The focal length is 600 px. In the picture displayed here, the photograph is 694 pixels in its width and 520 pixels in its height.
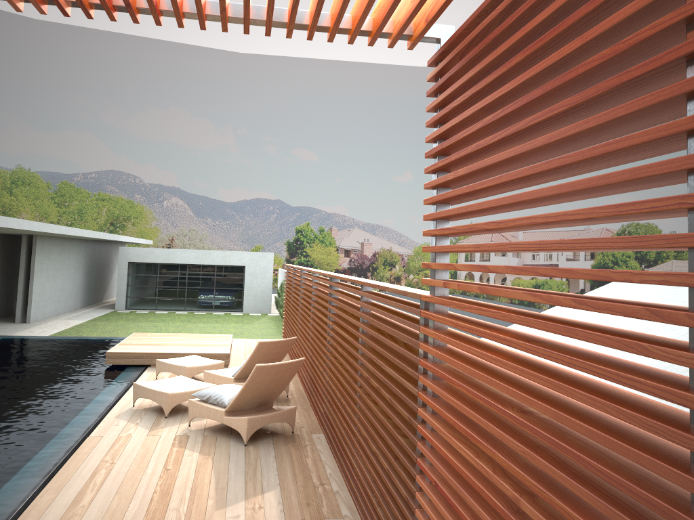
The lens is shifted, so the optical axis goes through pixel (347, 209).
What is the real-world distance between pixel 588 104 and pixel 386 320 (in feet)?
9.20

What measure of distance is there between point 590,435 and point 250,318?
23912mm

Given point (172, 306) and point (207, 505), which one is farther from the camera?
point (172, 306)

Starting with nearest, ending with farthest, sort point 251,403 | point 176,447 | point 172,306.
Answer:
point 176,447 < point 251,403 < point 172,306

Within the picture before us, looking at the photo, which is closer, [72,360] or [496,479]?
[496,479]

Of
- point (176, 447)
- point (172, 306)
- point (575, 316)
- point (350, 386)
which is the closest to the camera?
point (350, 386)

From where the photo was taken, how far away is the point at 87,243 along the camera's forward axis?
26.8 m

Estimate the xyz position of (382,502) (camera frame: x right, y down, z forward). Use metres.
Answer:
(0.23, 1.87, 3.84)

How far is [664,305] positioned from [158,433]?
19.6ft

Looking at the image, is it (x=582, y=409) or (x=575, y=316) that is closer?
(x=582, y=409)

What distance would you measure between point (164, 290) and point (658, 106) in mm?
27153

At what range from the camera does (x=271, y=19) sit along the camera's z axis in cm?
296

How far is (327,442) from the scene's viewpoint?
6237 mm

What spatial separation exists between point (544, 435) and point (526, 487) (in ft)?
1.19

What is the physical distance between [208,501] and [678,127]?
4.49 meters

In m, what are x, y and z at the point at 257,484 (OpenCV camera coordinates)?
(-0.75, 2.30, 5.02)

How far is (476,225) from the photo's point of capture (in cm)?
250

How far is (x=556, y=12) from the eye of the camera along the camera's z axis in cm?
194

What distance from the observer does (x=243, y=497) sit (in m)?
4.75

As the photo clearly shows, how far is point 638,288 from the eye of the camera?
47.0 ft

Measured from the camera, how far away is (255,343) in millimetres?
13067

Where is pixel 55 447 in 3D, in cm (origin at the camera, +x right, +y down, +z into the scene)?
(-281, 230, 579)

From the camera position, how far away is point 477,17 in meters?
2.63
